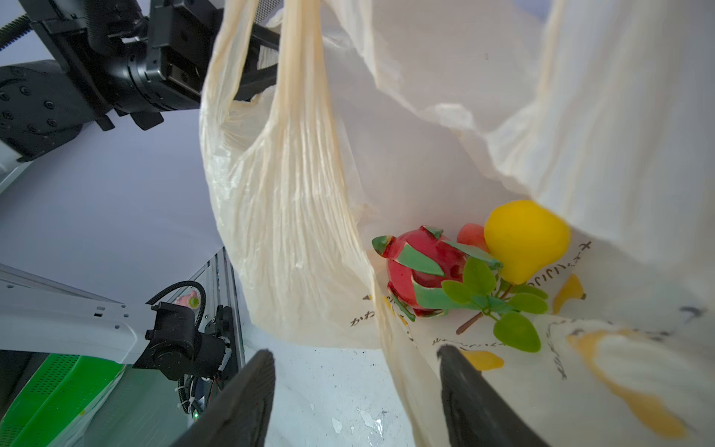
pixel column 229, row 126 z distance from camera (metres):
0.127
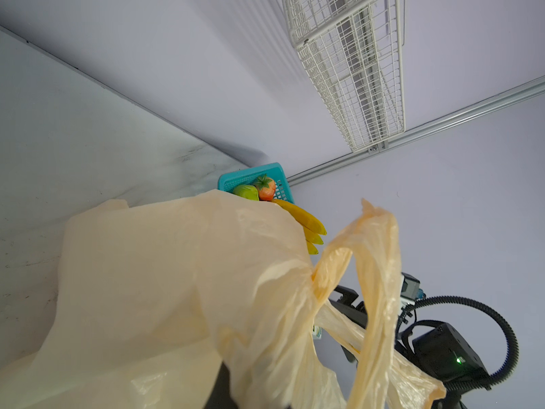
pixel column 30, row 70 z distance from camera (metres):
0.268
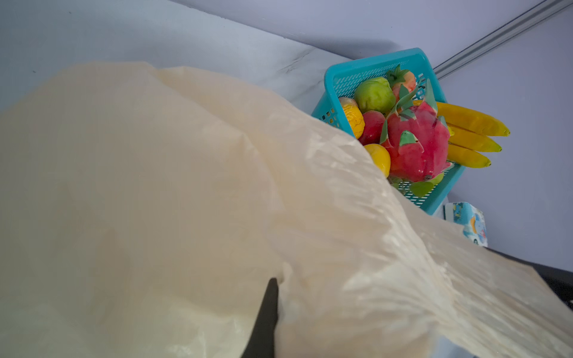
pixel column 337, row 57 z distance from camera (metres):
0.472
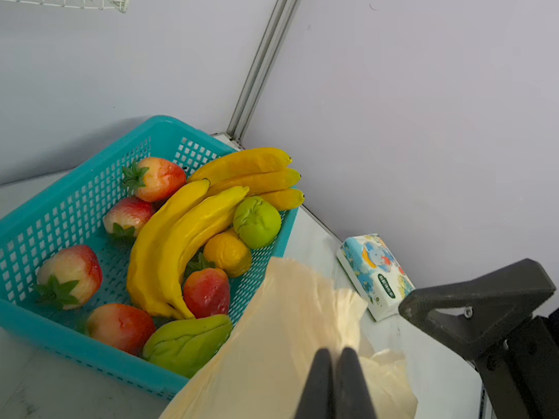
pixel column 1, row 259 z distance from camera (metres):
0.381
